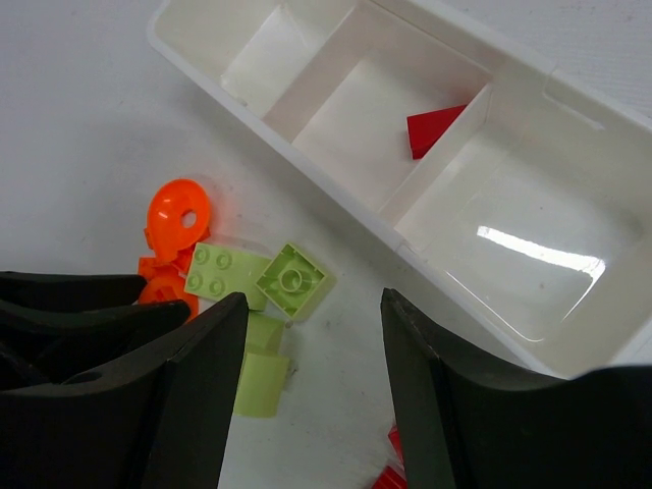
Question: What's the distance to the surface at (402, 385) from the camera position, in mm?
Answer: 107 millimeters

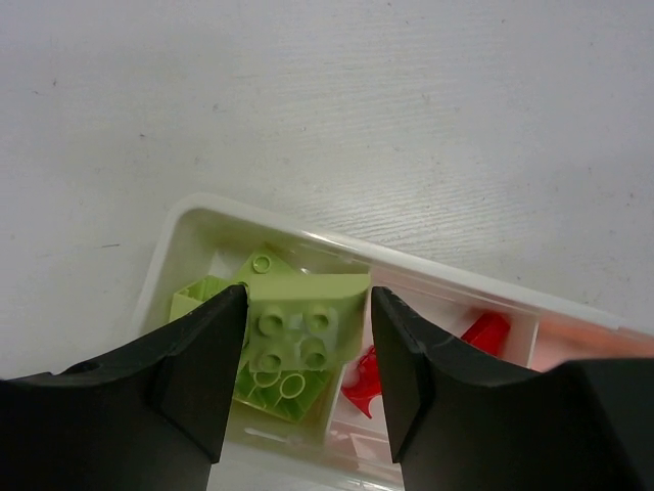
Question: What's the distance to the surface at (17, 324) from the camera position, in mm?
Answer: 209 millimeters

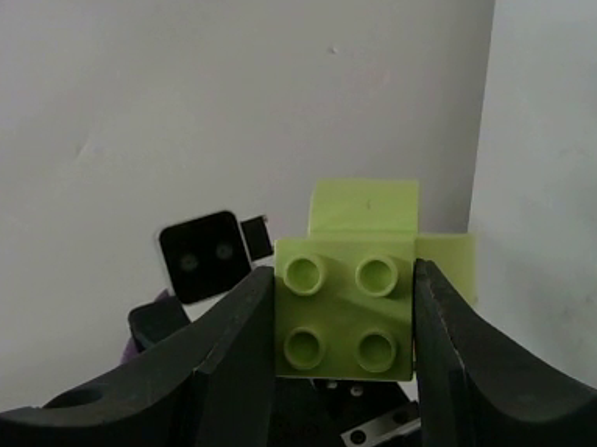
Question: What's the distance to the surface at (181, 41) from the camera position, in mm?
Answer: 699 millimeters

